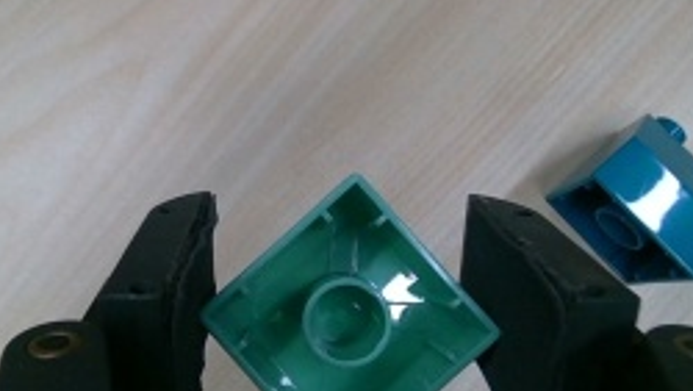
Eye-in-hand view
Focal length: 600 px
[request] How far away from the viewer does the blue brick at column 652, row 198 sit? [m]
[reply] Roughly 0.139 meters from the viewpoint.
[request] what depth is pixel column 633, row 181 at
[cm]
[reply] I'd say 13.9 centimeters.
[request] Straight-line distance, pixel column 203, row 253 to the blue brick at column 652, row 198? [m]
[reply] Best guess: 0.100 meters.
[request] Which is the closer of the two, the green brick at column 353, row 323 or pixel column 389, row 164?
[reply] The green brick at column 353, row 323 is closer.
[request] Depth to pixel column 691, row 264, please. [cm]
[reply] About 13.6 centimeters from the camera.
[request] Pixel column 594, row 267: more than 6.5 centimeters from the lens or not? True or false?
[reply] True.
